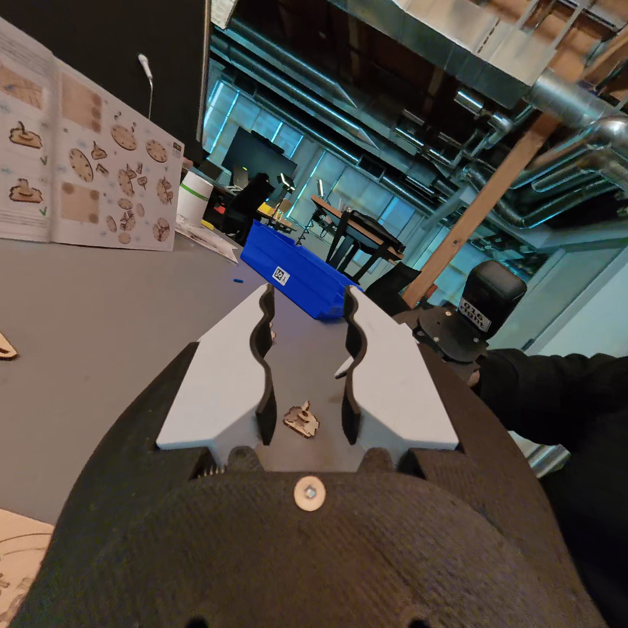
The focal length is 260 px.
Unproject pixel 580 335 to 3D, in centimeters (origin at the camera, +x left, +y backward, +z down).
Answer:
(-246.7, -244.0, 20.1)

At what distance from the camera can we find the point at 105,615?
37 mm

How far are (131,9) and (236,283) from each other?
36.4 cm

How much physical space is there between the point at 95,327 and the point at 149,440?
205 millimetres

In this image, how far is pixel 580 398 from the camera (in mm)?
341

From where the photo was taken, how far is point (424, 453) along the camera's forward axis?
0.061 metres

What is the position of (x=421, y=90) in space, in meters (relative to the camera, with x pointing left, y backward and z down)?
(-1.446, -3.545, -3.004)

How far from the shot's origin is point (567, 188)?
2.873m

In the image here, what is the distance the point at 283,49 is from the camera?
418.3 cm

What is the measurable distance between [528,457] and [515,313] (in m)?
1.883

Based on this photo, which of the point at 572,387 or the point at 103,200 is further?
the point at 572,387

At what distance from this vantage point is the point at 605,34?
2.164 meters

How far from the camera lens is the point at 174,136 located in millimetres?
412

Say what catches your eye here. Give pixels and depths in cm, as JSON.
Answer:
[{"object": "blue bin", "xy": [299, 282], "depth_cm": 60.3}, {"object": "grey tabletop", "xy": [102, 322], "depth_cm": 22.1}, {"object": "instruction sheet", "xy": [85, 163], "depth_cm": 28.5}]

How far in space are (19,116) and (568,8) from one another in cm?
384.1

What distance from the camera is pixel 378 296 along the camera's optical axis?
7.355 ft

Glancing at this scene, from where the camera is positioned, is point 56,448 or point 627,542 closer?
point 56,448

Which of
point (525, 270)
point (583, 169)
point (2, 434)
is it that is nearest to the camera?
point (2, 434)
